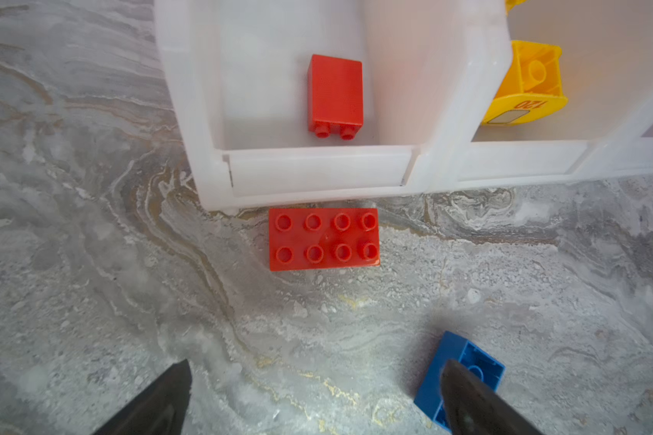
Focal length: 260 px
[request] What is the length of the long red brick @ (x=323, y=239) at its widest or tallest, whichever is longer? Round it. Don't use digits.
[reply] six centimetres
